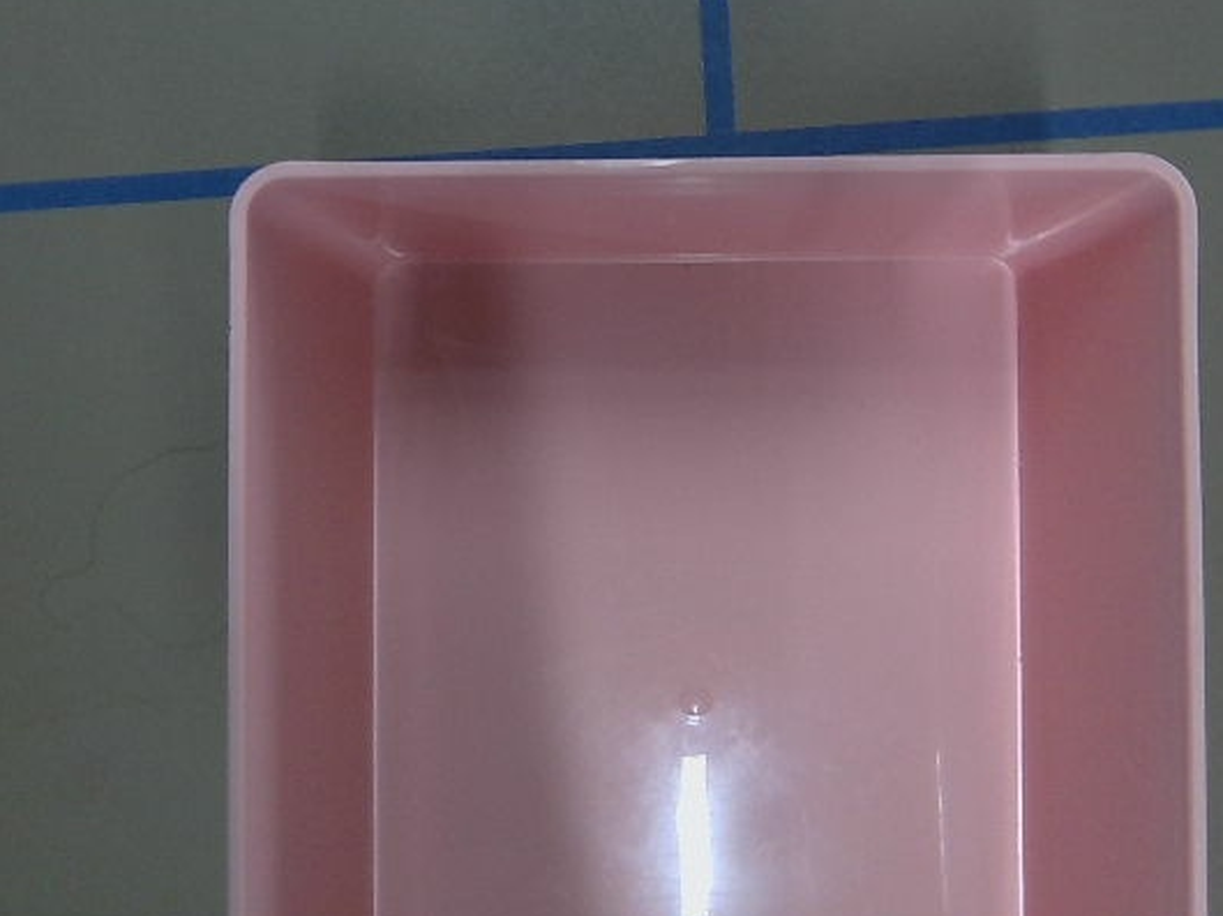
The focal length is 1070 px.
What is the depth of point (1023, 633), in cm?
36.9
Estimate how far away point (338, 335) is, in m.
0.344
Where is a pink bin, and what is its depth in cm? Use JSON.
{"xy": [704, 603], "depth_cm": 37.2}
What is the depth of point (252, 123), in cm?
38.2
